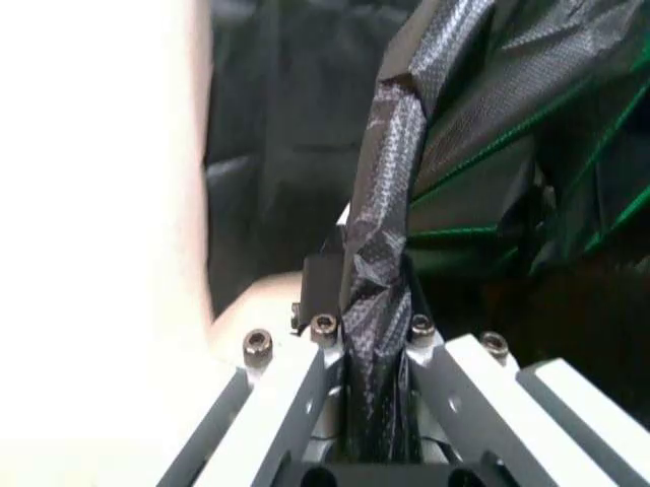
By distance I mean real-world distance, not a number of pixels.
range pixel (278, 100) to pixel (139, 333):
8.9 inches
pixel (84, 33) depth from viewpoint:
10.1 inches
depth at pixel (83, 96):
10.4 inches
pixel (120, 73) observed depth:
10.8 inches
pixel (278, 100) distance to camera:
12.3 inches
